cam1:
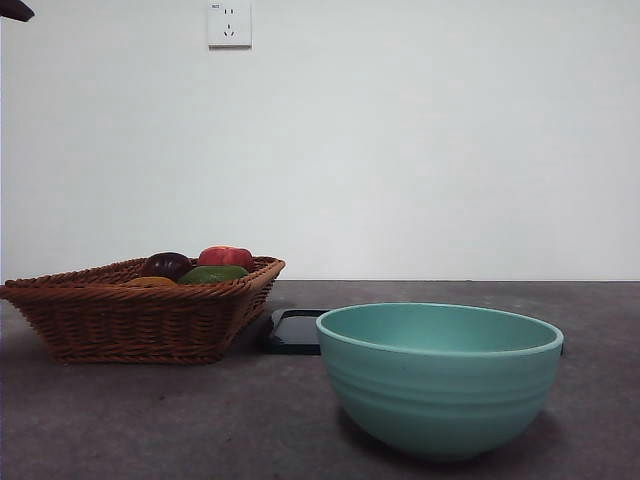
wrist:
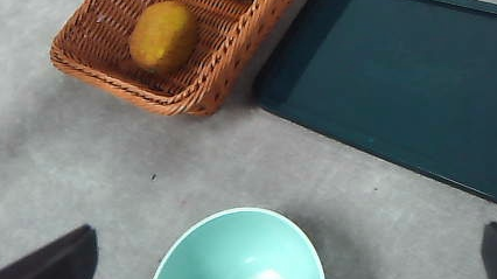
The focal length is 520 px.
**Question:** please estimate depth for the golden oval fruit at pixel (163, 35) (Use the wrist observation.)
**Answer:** 47.7 cm

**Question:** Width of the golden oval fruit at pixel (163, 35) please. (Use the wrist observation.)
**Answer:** 5.7 cm

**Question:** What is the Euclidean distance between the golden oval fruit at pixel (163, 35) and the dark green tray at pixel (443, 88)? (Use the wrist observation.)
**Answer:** 24.9 cm

